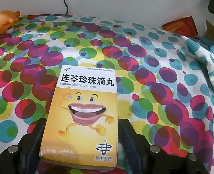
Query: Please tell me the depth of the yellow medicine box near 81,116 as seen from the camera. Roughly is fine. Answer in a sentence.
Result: From the lens, the yellow medicine box near 81,116 is about 10 cm away.
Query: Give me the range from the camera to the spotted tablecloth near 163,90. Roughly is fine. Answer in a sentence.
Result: Judging by eye, the spotted tablecloth near 163,90 is 16 cm from the camera.
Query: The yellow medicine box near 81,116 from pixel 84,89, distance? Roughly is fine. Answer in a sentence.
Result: Measured in 3D, the distance from the yellow medicine box near 81,116 to pixel 84,89 is 2 cm.
